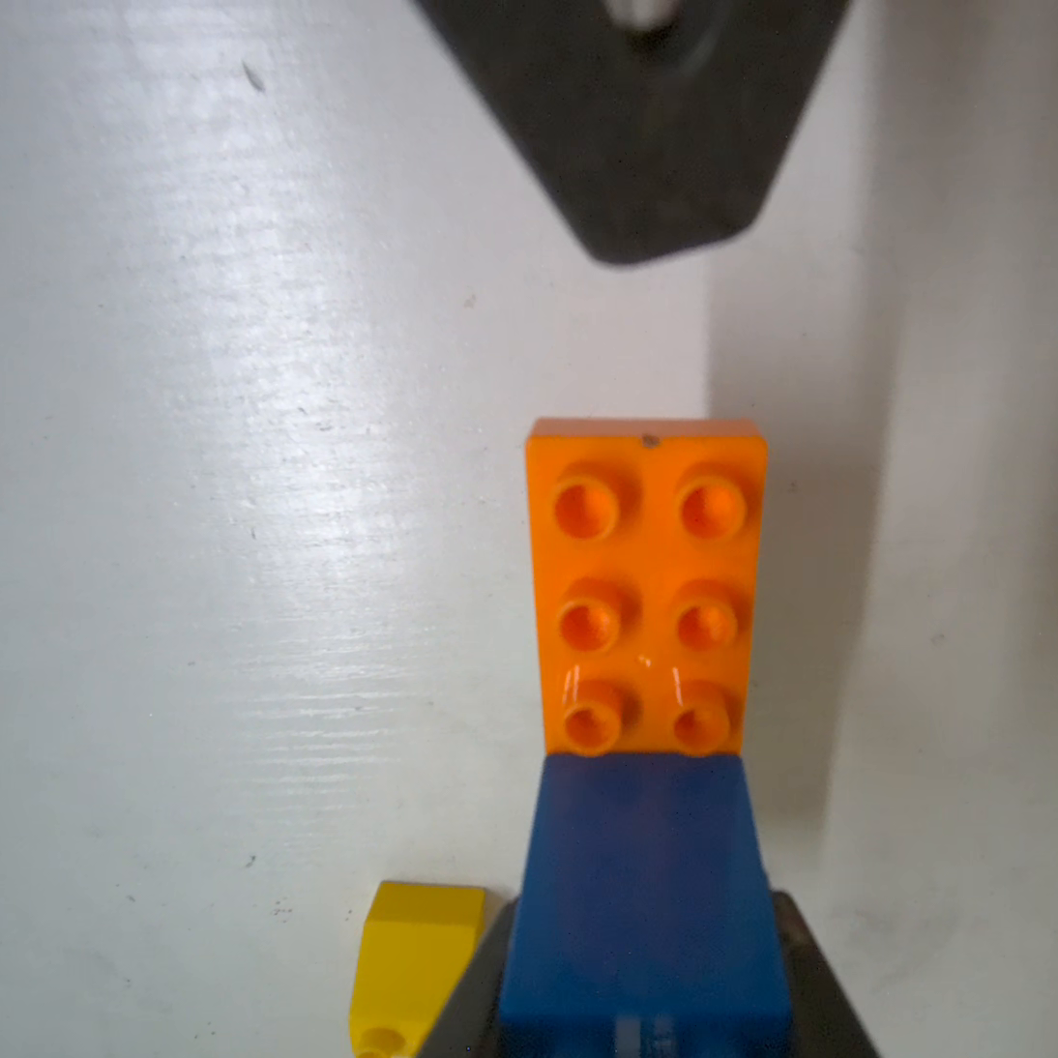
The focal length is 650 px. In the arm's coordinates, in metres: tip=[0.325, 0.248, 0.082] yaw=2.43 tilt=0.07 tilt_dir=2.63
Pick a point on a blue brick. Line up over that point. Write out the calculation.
Blue brick: at (642, 905)
Spot straight below the gripper: (631, 943)
Error right in the picture ≈ 0.001 m
Error up in the picture ≈ 0.018 m
Picture right, in the arm's axes = (cos(yaw), sin(yaw)) = (cos(2.43), sin(2.43)) = (-0.757, 0.653)
Picture up, in the arm's axes = (-sin(yaw), cos(yaw)) = (-0.653, -0.757)
Move = error right × picture right + error up × picture up = 0.001 × (-0.757, 0.653) + 0.018 × (-0.653, -0.757) = (-0.013, -0.013) m
Target = tip + move = (0.325, 0.248) + (-0.013, -0.013) = (0.312, 0.235) m
Distance to move = √((-0.013)² + (-0.013)²) = 0.018 m
Already lined up (within 0.02 m)? 0.018 < 0.02, so yes
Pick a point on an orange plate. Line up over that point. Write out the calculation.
Orange plate: at (649, 572)
Spot straight below the gripper: (631, 943)
Error right in the picture ≈ 0.004 m
Error up in the picture ≈ 0.048 m
Picture right, in the arm's axes = (cos(yaw), sin(yaw)) = (cos(2.43), sin(2.43)) = (-0.757, 0.653)
Picture up, in the arm's axes = (-sin(yaw), cos(yaw)) = (-0.653, -0.757)
Move = error right × picture right + error up × picture up = 0.004 × (-0.757, 0.653) + 0.048 × (-0.653, -0.757) = (-0.034, -0.034) m
Target = tip + move = (0.325, 0.248) + (-0.034, -0.034) = (0.291, 0.214) m
Distance to move = √((-0.034)² + (-0.034)²) = 0.048 m
Already lined up (within 0.02 m)? 0.048 ≥ 0.02, so no
